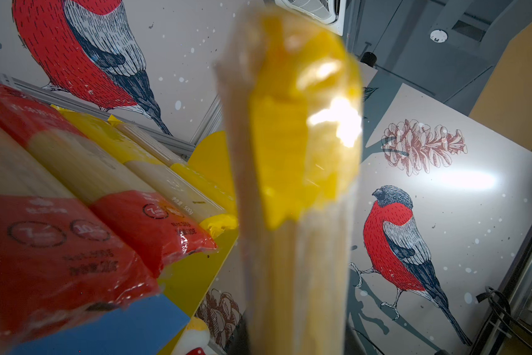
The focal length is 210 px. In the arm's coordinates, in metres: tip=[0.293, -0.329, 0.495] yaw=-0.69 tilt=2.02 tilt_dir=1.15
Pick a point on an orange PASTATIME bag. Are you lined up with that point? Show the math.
Orange PASTATIME bag: at (159, 232)
Going straight down, the gripper lands: below the image
Offset right in the image: about -0.094 m
Offset up in the image: about 0.073 m
Image right, in the arm's axes = (cos(yaw), sin(yaw)) = (cos(-0.69), sin(-0.69)) = (0.771, -0.637)
Image up, in the arm's axes = (-sin(yaw), cos(yaw)) = (0.637, 0.771)
Move = offset right * image right + offset up * image up = -0.094 * (0.771, -0.637) + 0.073 * (0.637, 0.771) = (-0.026, 0.116) m
Target = tip + move = (0.293, -0.329) + (-0.026, 0.116) = (0.267, -0.213) m
Length of the move = sqrt((-0.026)^2 + 0.116^2) = 0.119 m
Lined up (within 0.02 m)? 0.119 >= 0.02, so no
